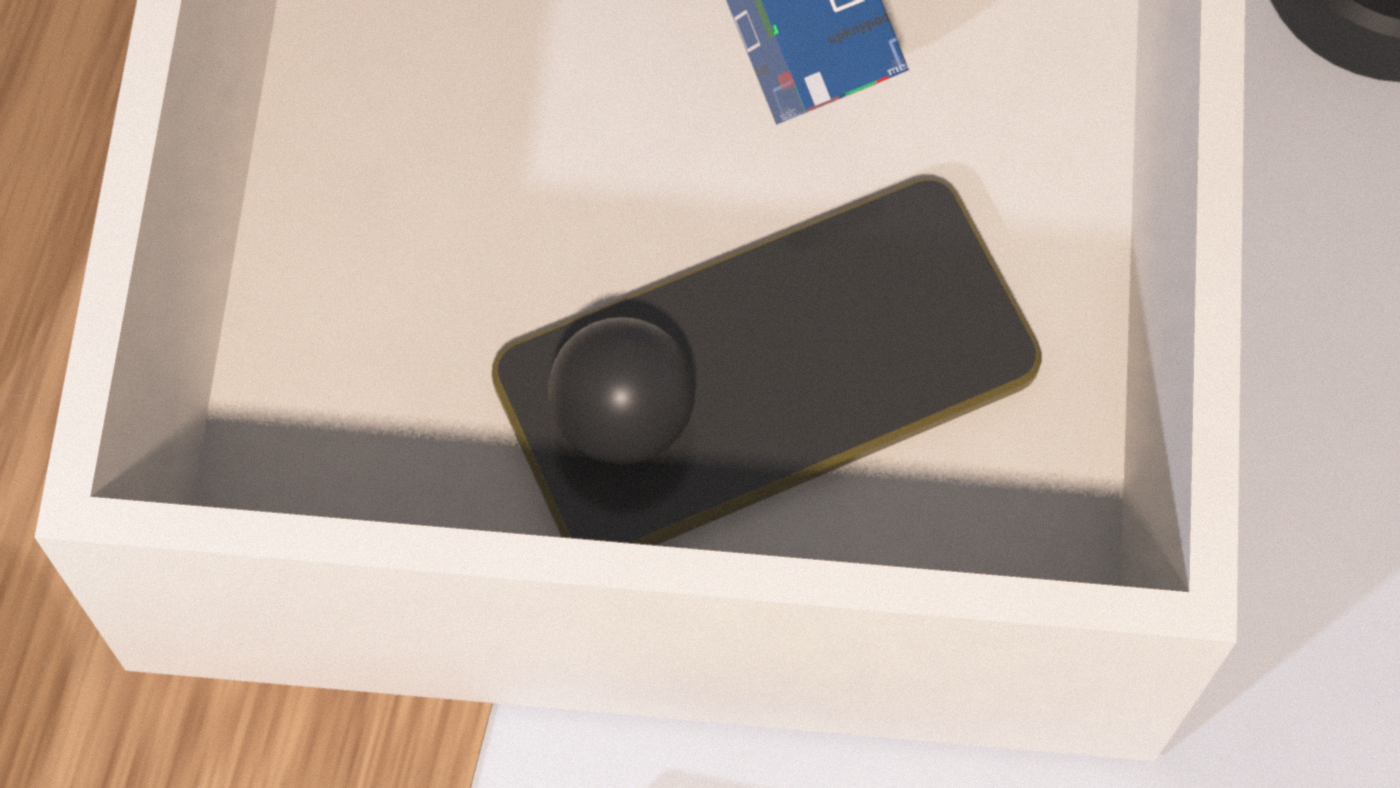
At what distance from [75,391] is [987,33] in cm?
32.8

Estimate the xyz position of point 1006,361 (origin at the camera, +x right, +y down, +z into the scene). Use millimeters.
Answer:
(92, -10, 806)

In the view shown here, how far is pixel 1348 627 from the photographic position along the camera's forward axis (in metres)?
0.79

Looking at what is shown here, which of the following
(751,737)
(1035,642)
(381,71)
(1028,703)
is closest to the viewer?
(1035,642)

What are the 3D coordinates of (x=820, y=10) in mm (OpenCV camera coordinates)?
(35, -112, 781)

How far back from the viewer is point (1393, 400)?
0.82 m

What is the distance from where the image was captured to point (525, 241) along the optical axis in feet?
2.72

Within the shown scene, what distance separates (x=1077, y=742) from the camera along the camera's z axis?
760 mm

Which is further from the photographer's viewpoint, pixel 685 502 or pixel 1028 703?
pixel 685 502

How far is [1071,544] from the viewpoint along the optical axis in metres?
0.79

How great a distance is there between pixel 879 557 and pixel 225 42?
9.67 inches

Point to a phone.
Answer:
[789,363]

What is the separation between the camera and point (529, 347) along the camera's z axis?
80.6 cm

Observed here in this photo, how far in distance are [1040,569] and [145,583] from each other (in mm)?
263

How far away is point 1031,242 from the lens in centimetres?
83.0

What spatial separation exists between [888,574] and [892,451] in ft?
0.46

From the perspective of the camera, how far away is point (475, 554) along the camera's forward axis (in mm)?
667

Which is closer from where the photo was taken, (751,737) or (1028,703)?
(1028,703)
